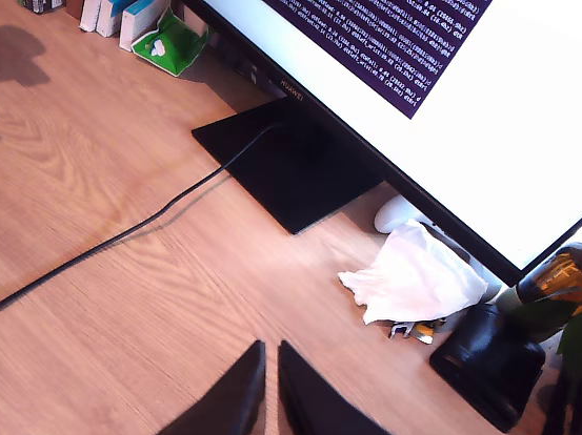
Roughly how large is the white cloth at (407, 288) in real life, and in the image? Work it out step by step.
Real size ≈ 11.1 cm
Edges: (365, 322), (453, 252)
Apparent size = √((453 − 365)² + (322 − 252)²) = 112 px
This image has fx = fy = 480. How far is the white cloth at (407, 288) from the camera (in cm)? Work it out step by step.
Distance = focal length × real size / apparent size = 480 × 11.1 / 112 = 47.6 cm
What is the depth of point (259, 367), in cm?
11.2
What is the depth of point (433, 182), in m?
0.427
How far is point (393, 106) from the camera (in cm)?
42.8
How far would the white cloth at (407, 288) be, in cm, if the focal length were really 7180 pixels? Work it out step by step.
Distance = focal length × real size / apparent size = 7180 × 11.1 / 112 = 711.6 cm
